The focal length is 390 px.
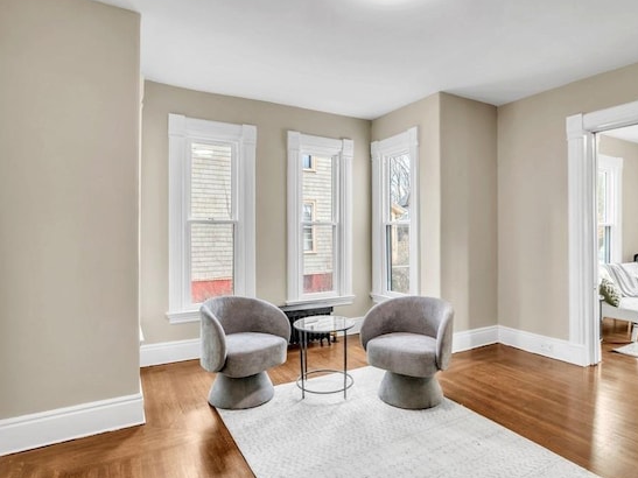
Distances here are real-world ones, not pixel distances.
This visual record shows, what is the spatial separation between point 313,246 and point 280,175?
3.12ft

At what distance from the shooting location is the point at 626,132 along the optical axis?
19.0 ft

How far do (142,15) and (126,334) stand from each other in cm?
215

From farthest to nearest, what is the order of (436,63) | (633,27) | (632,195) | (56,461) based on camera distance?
(632,195)
(436,63)
(633,27)
(56,461)

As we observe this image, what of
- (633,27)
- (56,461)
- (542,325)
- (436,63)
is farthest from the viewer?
(542,325)

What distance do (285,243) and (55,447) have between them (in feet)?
8.84

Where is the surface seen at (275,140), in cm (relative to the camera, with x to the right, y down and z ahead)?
(-48, -112, 445)

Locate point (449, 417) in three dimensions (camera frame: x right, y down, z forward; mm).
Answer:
(897, 1226, 2642)

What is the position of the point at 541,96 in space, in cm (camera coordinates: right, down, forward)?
(234, -150, 399)

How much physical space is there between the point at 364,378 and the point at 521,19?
9.89 ft

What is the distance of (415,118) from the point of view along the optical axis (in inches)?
173

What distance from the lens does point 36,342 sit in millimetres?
2408

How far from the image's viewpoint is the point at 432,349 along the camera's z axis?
9.06 feet

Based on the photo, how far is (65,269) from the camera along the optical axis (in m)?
2.47

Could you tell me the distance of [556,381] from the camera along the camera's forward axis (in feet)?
10.7

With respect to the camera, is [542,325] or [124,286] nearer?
[124,286]

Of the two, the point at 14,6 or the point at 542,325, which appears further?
the point at 542,325

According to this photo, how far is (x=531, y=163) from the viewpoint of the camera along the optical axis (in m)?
4.11

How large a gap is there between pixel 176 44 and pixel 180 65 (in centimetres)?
39

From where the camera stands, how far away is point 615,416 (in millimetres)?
2617

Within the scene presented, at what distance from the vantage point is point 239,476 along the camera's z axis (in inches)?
81.9

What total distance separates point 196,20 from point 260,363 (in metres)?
2.44

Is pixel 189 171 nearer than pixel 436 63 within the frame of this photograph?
No
